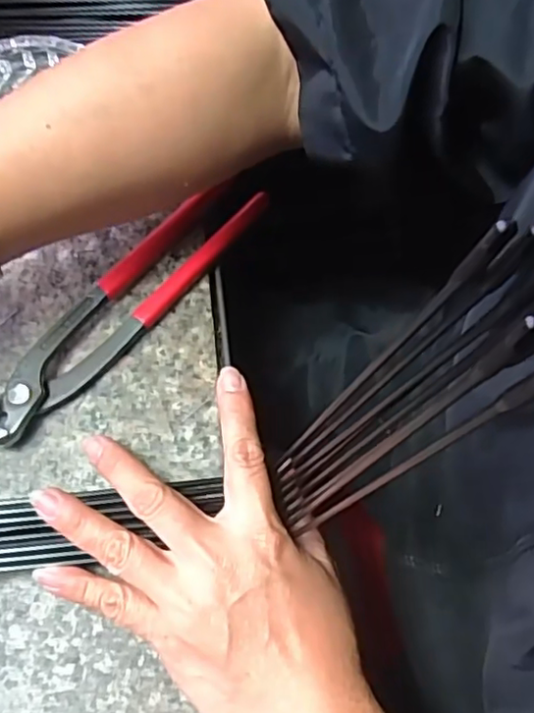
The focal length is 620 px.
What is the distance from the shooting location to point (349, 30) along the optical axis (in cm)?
23.9

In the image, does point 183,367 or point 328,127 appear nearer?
point 328,127

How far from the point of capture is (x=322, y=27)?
0.783ft

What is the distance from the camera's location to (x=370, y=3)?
0.240m

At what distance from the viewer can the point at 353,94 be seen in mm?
244

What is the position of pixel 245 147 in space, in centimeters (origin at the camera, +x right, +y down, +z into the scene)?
(-1.0, -9.3, 27.9)

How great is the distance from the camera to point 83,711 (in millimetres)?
265

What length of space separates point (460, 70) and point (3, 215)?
0.611 feet

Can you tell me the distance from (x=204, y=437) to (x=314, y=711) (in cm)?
13.4

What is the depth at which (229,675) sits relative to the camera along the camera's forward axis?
24.7 cm

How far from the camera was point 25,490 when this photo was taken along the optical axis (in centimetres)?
30.1

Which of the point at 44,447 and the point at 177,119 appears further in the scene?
the point at 44,447

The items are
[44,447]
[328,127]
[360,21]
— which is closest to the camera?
[360,21]

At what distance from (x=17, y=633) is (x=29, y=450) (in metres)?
0.086

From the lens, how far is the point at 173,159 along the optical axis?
0.265m

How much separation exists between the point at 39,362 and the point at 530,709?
0.279 metres

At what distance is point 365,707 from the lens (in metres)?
0.244

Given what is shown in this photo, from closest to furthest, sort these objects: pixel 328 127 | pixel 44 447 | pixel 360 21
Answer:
pixel 360 21 < pixel 328 127 < pixel 44 447

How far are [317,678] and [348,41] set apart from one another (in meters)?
0.249

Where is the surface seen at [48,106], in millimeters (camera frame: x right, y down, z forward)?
(-86, -99, 248)

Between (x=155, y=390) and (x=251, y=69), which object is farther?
(x=155, y=390)

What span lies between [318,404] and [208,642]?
0.246m

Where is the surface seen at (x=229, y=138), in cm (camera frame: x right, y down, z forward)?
(-1.6, -9.3, 27.0)
